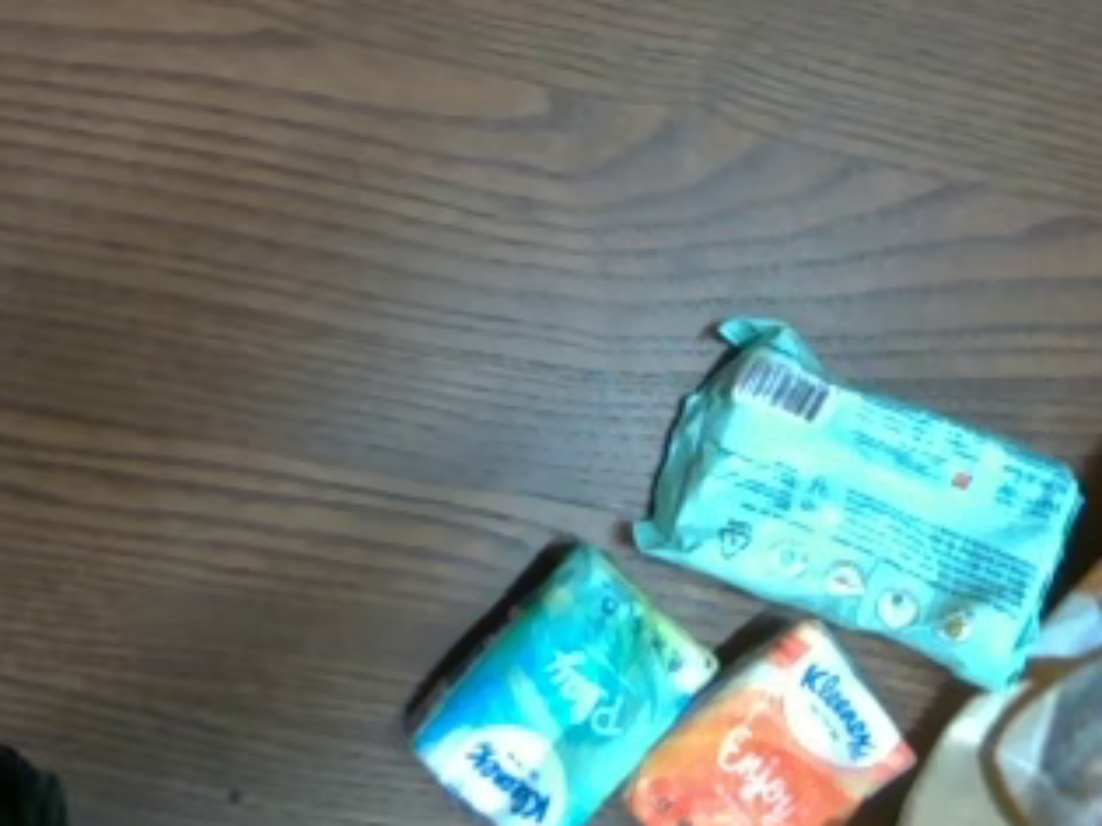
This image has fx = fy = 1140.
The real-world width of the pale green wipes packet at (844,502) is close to 6.6 centimetres.
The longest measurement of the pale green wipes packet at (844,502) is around 11.7 centimetres.
